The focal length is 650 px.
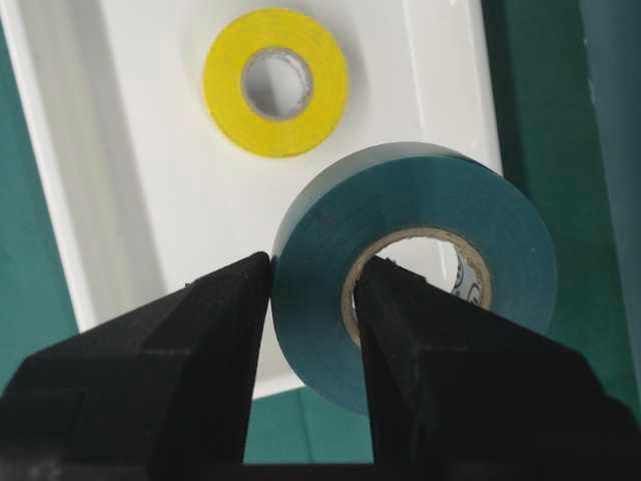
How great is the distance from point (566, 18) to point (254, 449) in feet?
1.015

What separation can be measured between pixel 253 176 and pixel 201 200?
0.101 feet

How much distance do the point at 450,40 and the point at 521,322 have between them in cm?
22.4

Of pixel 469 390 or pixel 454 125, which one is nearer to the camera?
pixel 469 390

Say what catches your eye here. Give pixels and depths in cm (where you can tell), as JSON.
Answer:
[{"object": "green tape roll", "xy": [421, 271]}, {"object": "green counter", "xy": [30, 330], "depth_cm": 33.9}, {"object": "yellow tape roll", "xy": [274, 83], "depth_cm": 33.6}, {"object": "white case", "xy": [129, 201], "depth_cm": 34.0}]

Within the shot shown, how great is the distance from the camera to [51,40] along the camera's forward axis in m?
0.305

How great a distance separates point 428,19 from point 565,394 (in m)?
0.307

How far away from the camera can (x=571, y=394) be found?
80 mm

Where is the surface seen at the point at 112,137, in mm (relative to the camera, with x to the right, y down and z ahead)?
(-104, -58, 334)

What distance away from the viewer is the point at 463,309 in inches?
4.28

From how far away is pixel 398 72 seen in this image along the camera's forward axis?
0.362m

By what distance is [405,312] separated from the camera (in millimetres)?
107

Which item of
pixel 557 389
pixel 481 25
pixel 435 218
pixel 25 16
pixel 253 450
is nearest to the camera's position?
pixel 557 389

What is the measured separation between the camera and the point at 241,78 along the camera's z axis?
1.060ft

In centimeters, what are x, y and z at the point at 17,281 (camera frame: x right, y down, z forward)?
(-15.3, 1.6, 33.4)

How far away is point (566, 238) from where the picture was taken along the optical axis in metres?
0.402

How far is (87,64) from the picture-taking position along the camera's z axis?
1.068 feet

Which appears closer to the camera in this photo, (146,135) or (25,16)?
(25,16)
